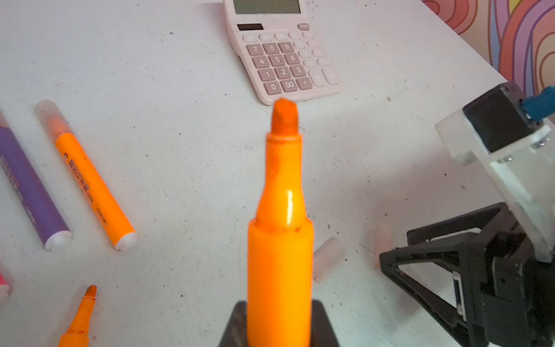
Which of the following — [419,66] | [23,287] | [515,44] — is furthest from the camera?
[515,44]

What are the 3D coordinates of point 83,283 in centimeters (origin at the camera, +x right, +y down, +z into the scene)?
(-12.5, 6.5, 21.3)

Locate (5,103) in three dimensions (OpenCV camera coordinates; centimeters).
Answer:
(-22.0, -5.4, 25.3)

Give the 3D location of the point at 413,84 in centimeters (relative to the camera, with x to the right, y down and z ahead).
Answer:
(20.1, -12.5, 46.7)

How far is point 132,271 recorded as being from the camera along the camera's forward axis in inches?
8.88

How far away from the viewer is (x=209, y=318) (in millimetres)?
228

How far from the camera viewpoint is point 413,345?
0.27 metres

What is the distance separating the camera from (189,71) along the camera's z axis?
334 millimetres

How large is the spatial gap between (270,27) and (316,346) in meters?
0.37

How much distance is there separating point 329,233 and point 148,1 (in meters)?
0.33

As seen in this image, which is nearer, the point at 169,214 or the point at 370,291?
the point at 169,214

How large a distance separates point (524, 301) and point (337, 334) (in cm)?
12.2

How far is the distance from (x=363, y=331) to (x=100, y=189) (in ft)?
0.72

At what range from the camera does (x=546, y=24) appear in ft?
1.82

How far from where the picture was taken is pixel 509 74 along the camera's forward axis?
62.5 centimetres

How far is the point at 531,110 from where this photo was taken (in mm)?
176

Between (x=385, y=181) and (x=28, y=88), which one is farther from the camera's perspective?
(x=385, y=181)

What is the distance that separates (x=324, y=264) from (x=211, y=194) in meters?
0.11

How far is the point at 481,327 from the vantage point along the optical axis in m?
0.20

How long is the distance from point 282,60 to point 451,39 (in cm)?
41.6

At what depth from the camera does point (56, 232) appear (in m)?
0.21

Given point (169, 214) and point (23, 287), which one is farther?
point (169, 214)

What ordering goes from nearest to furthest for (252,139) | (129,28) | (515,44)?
(252,139)
(129,28)
(515,44)
